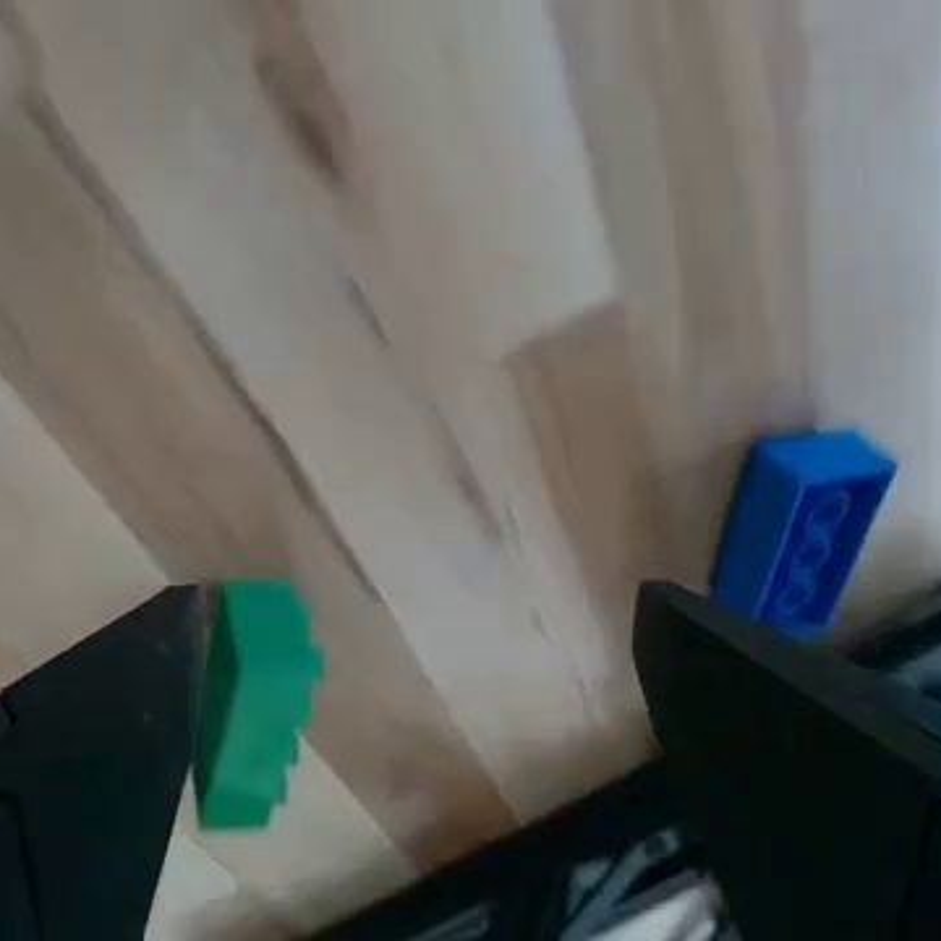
If the blue block at 816,474 stays put, does the gripper need to shift left to align with it? Yes or no? -> No.
Toward the green block at 265,665: must the blue block at 816,474 shift left or right in the frame? -> Left.
In the direction the gripper is pointing, would moving 10 inches take the fingertips beyond the blue block at 816,474? Yes or no? -> Yes.
As seen in this image, should the gripper go down or up to get clear of the green block at 265,665? -> Up.
To be placed on the green block at 265,665, does the blue block at 816,474 have to go down or up in the frame? -> Down.
